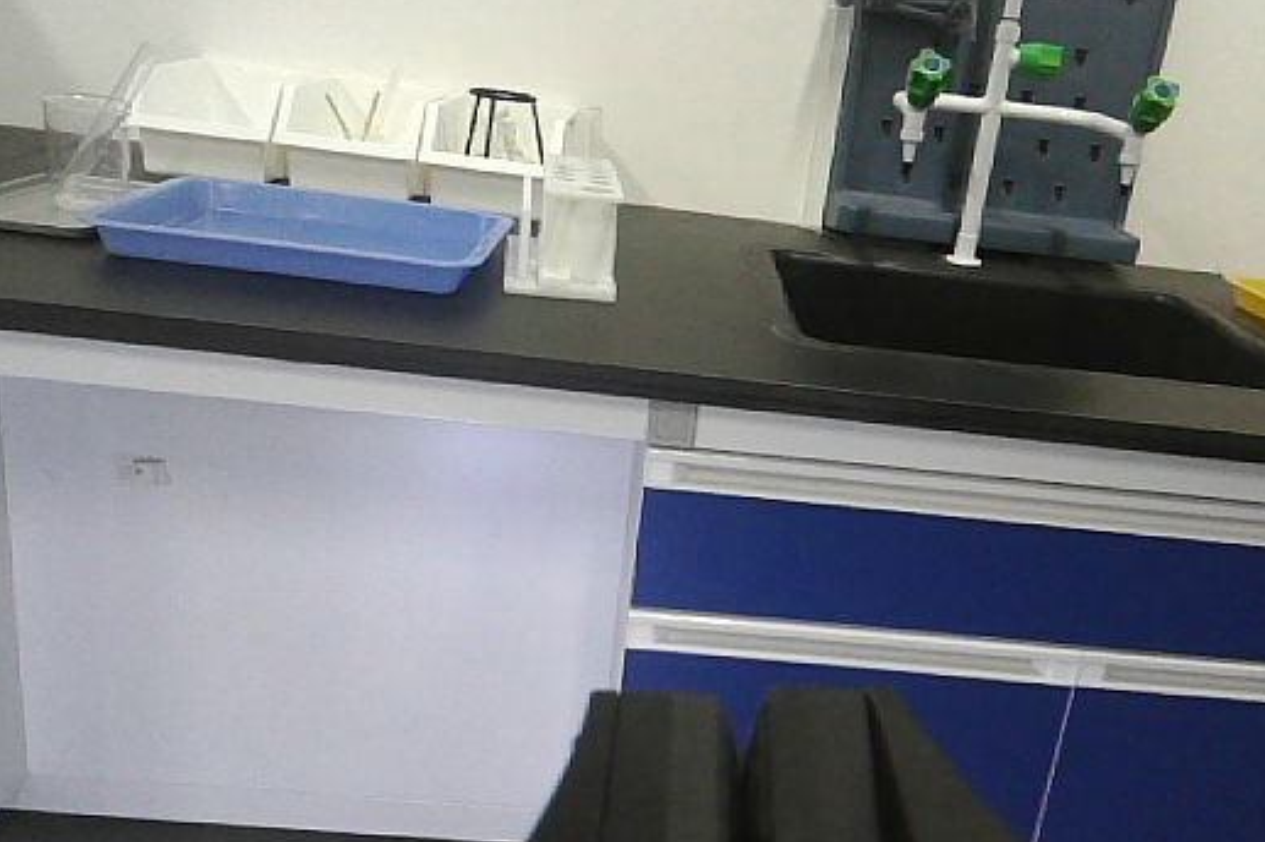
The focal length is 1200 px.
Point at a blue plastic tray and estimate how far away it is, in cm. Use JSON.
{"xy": [341, 223], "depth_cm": 122.1}
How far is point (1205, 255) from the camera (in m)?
1.678
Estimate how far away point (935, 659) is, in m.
1.032
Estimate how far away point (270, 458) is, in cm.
132.1
